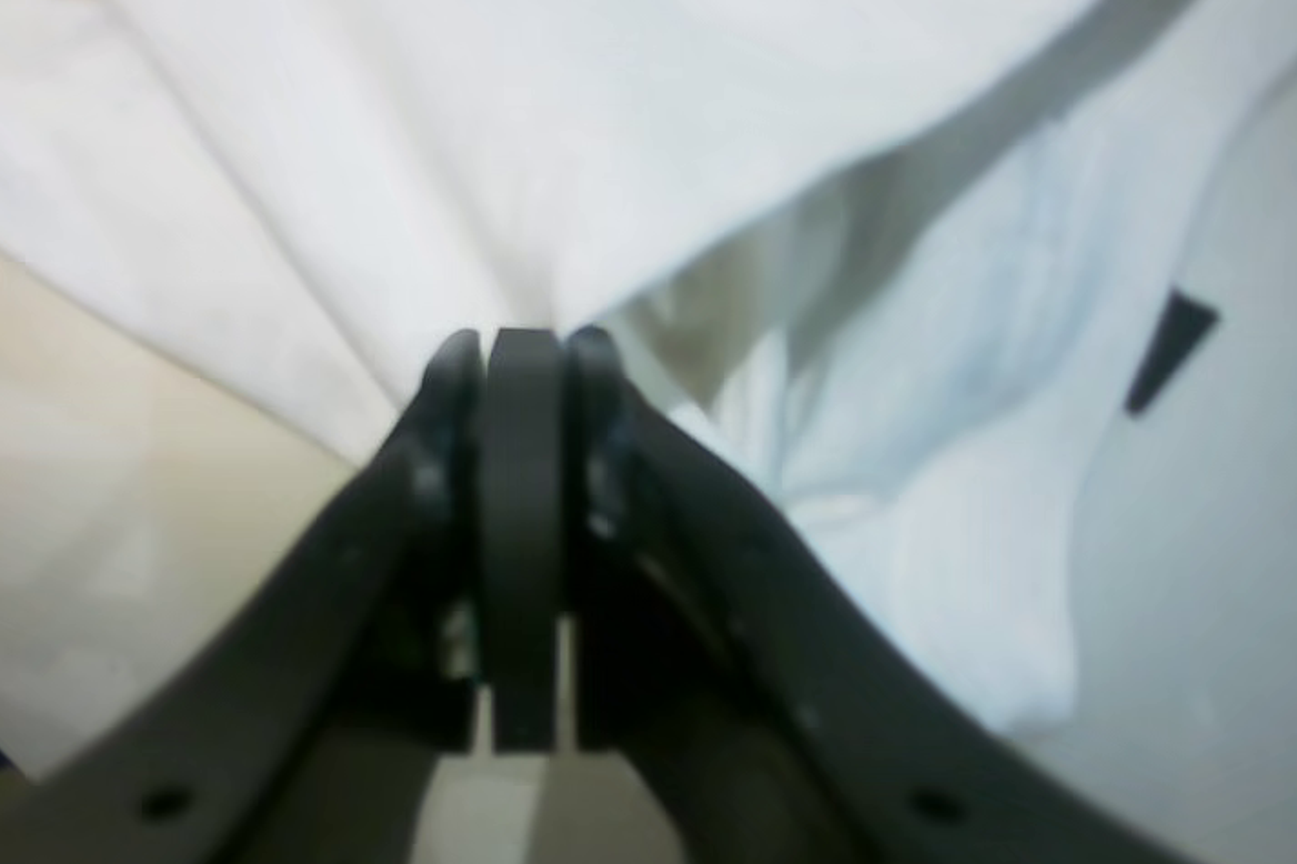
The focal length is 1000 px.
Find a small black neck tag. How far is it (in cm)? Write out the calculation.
Pixel: (1172, 344)
Edges: (1137, 414), (1197, 300)
Apparent size = √((1197 − 1137)² + (414 − 300)²) = 129 px
Physical size ≈ 2.2 cm
Distance from the camera = focal length × physical size ÷ apparent size = 1000 × 2.2 ÷ 129 = 17.1 cm
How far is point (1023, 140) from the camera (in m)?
0.163
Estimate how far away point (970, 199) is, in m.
0.163
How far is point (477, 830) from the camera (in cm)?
20.8
